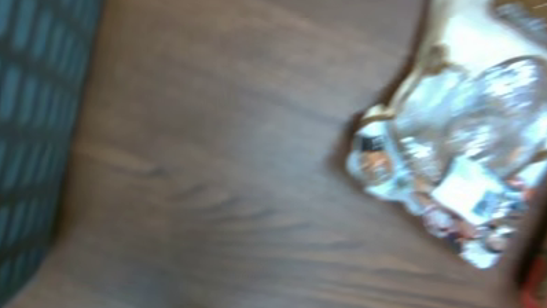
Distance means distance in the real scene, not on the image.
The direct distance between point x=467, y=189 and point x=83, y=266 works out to thirty-two centimetres.
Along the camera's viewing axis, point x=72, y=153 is thirty-six centimetres out.
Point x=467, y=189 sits thirty-six centimetres from the camera.
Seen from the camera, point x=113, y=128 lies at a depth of thirty-seven centimetres.
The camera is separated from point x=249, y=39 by thirty-eight centimetres.
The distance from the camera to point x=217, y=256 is thirty-seven centimetres.
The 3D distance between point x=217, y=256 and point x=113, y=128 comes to fourteen centimetres.
